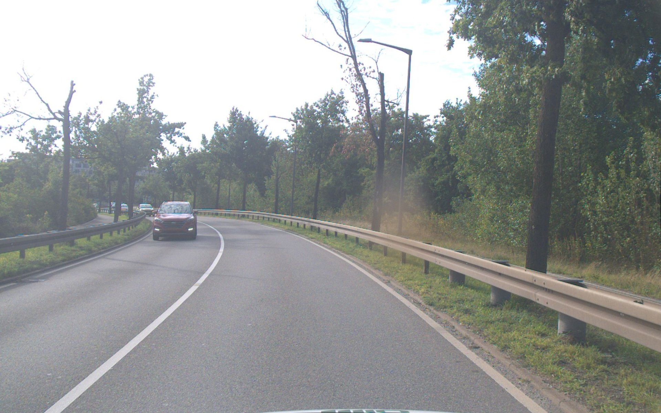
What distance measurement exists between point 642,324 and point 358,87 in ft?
53.2

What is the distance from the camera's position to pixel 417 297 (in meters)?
9.19

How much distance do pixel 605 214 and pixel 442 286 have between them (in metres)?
8.49

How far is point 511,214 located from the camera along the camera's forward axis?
19.3 m

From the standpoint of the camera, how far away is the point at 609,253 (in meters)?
17.1

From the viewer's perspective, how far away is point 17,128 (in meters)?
18.6

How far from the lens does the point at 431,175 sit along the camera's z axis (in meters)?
54.3

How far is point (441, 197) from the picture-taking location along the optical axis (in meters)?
43.3

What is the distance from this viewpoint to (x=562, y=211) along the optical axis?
17.6 m

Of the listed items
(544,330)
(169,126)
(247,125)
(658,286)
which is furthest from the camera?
(247,125)

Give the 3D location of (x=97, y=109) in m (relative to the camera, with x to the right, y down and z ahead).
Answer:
(-11.71, -4.36, 27.27)

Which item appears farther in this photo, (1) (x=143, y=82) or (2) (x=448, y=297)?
(1) (x=143, y=82)

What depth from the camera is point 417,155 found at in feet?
179

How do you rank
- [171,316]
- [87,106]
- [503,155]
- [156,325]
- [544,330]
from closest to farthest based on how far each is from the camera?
[544,330] → [156,325] → [171,316] → [503,155] → [87,106]

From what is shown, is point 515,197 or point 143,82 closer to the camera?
point 515,197

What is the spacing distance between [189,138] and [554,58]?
34773 mm

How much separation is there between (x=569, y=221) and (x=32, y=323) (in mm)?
15946

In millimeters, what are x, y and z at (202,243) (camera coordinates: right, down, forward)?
(-5652, 1625, 23591)

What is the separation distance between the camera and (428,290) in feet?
31.0

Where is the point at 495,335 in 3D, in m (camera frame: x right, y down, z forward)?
(1.76, 1.39, 6.12)

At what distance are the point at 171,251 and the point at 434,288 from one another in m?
12.3

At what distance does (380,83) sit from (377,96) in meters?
1.14

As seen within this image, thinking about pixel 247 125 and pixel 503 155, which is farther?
pixel 247 125
